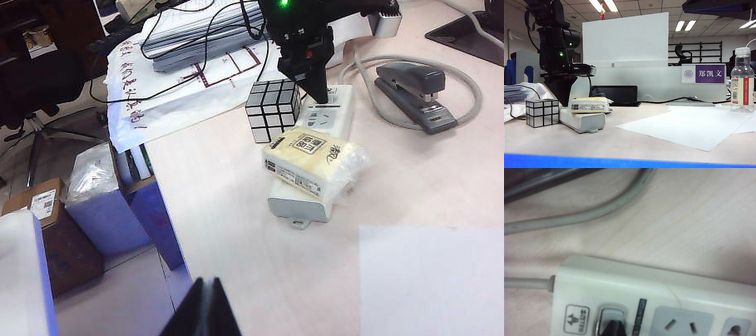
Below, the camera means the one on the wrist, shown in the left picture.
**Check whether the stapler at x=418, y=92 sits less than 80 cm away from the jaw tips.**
Yes

